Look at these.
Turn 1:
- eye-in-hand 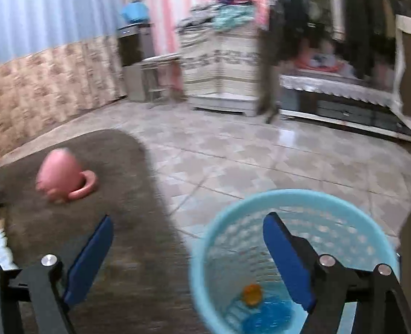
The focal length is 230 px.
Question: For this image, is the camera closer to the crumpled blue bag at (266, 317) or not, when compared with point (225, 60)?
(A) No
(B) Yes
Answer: B

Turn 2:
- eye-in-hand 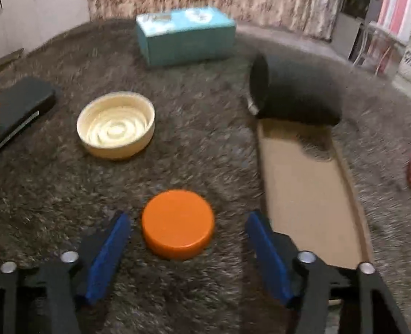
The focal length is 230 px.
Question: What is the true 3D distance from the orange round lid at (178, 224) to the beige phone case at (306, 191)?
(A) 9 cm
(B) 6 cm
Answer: A

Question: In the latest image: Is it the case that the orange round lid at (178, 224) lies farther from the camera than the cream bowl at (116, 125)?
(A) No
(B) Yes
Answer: A

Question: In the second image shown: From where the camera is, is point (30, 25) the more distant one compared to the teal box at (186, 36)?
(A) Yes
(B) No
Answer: A

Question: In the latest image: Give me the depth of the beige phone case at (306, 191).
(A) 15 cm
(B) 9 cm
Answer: A

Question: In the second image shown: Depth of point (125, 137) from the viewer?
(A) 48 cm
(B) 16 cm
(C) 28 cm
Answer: B

